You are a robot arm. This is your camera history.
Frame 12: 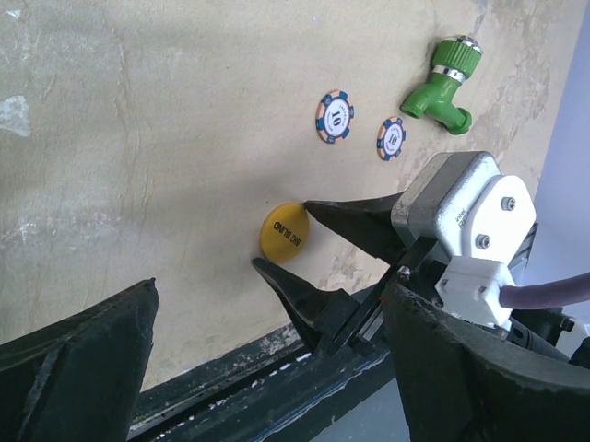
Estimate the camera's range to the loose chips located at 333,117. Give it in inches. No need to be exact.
12 inches
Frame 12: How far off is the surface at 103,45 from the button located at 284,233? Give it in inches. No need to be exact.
7 inches
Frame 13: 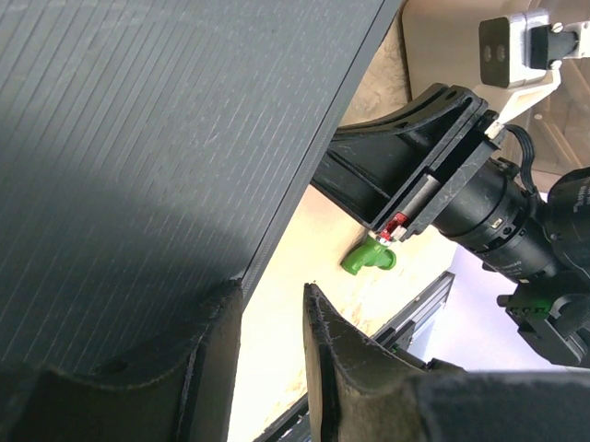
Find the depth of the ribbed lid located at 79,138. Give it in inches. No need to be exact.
3 inches
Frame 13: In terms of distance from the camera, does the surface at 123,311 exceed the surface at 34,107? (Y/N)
Y
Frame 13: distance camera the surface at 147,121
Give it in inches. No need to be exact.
4 inches
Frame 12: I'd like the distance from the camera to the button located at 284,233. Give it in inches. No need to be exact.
12 inches
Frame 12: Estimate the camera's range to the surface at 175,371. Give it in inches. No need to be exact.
11 inches
